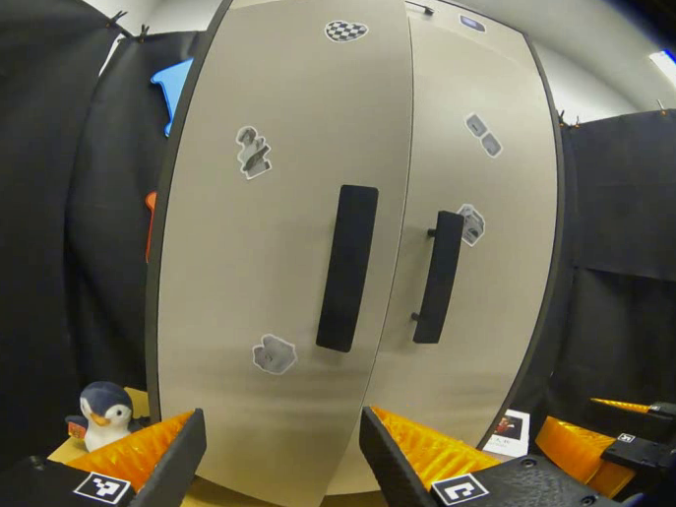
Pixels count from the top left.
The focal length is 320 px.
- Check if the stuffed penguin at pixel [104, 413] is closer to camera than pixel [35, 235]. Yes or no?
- Yes
